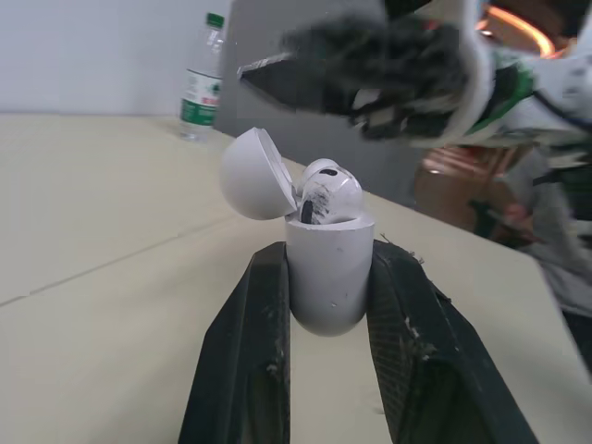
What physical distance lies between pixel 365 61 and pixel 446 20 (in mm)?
54

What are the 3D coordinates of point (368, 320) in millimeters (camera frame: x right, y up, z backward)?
(16, -22, -83)

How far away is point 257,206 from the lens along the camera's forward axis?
3.32 inches

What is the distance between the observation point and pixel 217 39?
63.3 cm

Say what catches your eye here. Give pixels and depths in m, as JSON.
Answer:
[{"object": "case", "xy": [329, 268], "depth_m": 0.078}, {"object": "white earbud", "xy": [326, 184], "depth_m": 0.082}]

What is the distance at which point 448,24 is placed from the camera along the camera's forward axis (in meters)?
0.164

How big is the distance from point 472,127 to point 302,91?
115mm

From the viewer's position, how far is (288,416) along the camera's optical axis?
64mm

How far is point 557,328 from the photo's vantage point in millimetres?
398

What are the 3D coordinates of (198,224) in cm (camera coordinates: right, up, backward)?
(-10.3, -0.3, -37.8)

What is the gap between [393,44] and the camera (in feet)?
0.492

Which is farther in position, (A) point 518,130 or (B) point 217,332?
(A) point 518,130

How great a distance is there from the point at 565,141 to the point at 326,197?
0.767 feet

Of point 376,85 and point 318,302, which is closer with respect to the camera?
point 318,302

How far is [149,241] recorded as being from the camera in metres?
0.321

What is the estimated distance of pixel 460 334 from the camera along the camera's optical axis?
2.49 inches

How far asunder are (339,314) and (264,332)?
23 millimetres

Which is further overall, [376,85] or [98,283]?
[98,283]
